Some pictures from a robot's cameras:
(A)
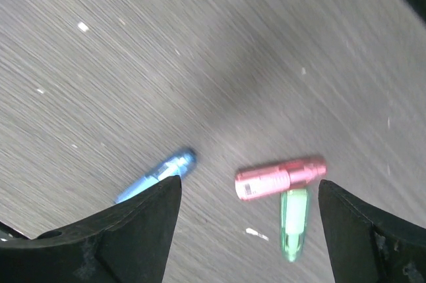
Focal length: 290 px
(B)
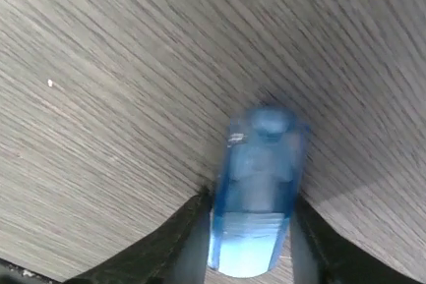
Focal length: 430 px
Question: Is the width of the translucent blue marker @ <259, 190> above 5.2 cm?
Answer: no

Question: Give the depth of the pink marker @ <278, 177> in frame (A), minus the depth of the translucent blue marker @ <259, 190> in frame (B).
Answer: 12.9 cm

